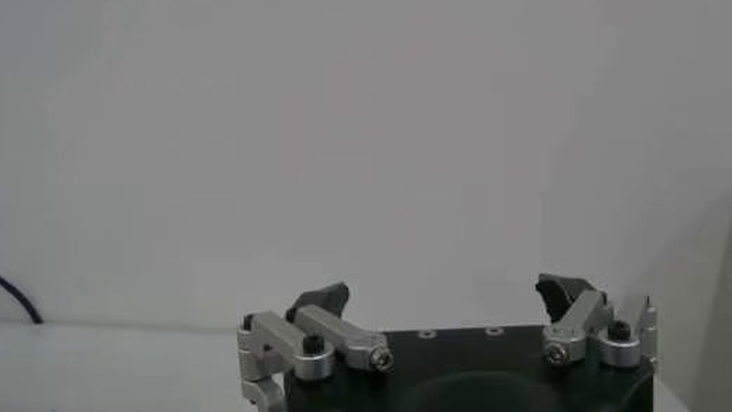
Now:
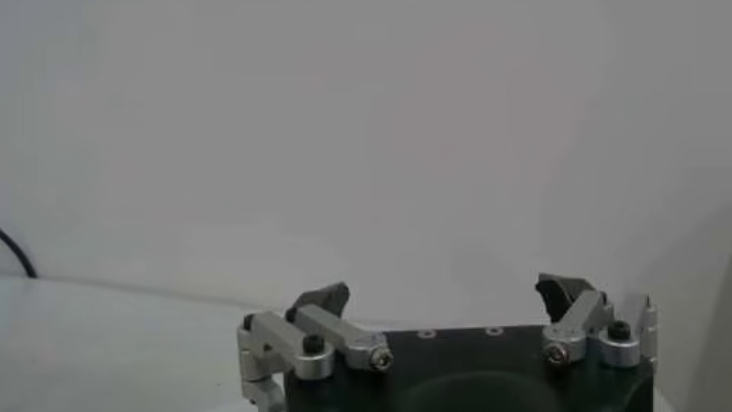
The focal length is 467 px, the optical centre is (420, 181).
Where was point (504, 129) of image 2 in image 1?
[497, 143]
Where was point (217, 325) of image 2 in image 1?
[228, 357]
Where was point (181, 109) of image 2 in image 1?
[176, 144]
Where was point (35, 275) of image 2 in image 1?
[41, 321]
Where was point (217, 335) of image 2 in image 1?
[229, 367]
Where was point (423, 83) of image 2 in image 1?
[416, 104]
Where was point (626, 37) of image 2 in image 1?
[610, 46]
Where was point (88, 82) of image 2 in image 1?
[81, 124]
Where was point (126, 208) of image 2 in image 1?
[127, 246]
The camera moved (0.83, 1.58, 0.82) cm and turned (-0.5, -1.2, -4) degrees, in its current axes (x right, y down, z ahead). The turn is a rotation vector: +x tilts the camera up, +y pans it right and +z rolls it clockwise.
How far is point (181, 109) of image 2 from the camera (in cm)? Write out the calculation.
In image 1: (176, 144)
Lens distortion: small
Corrected for the turn = (176, 144) rotated by (0.5, 1.2, 4) degrees = (191, 124)
Parallax in y = 124 - 109 = 15 px
Pixels from centre = 124 - 181 = -57 px
Depth = (focal length × move down - pixels from centre × move ahead) / parallax = (467 × 1.58 - (-57) × 0.82) / 15 = (737.86 - (-46.74)) / 15 = 784.6 / 15 = 52.3 cm
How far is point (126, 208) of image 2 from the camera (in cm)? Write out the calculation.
In image 1: (127, 246)
Lens distortion: small
Corrected for the turn = (127, 246) rotated by (0.5, 1.2, 4) degrees = (137, 221)
Parallax in y = 221 - 208 = 13 px
Pixels from centre = 221 - 181 = 40 px
Depth = (focal length × move down - pixels from centre × move ahead) / parallax = (467 × 1.58 - 40 × 0.82) / 13 = (737.86 - 32.8) / 13 = 705.06 / 13 = 54.2 cm
